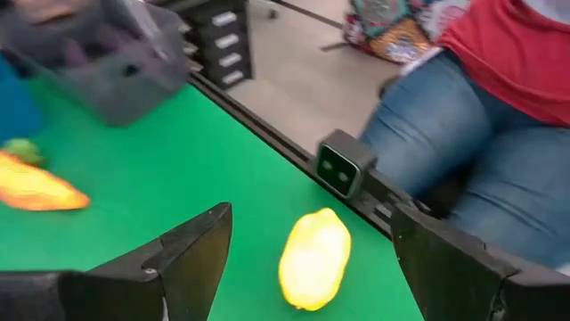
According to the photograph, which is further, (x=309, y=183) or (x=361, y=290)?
(x=309, y=183)

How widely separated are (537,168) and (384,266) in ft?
0.96

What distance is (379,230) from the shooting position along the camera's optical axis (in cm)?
25.3

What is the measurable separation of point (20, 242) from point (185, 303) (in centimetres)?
26.7

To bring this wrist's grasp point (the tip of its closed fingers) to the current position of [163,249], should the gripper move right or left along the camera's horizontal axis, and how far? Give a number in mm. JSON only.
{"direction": "left", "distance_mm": 39}

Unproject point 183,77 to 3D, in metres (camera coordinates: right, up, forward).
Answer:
(-0.136, 0.112, 0.375)

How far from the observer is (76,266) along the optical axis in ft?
0.75

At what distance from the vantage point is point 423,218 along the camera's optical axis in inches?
3.41

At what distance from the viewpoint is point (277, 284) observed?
0.22 metres

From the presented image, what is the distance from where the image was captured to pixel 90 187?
0.912 feet

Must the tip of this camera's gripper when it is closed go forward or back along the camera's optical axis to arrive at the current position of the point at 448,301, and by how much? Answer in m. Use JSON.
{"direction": "back", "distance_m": 0.035}

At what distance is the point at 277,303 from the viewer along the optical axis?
214 millimetres

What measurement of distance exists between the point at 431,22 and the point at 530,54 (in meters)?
1.35

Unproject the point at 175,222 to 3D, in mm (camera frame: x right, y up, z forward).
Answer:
(-100, -52, 255)

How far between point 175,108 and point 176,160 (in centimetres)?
8.5

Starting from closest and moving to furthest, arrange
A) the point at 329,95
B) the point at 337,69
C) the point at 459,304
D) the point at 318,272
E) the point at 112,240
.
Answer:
the point at 459,304, the point at 318,272, the point at 112,240, the point at 329,95, the point at 337,69

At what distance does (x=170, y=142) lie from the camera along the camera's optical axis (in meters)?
0.32

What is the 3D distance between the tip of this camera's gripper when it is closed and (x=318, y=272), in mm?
94

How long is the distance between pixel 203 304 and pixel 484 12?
489mm

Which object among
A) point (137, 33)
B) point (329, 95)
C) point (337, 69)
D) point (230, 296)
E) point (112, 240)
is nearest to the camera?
point (230, 296)

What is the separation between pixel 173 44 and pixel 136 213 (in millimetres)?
201

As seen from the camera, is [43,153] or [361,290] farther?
[43,153]

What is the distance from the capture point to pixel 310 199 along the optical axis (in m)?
0.27

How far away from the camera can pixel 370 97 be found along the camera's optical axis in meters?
1.62

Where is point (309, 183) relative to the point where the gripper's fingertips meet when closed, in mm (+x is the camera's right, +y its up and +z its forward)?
(11, 0, 172)

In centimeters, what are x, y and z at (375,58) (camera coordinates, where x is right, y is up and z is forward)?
(56.7, 67.8, 186.0)

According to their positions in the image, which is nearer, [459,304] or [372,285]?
[459,304]
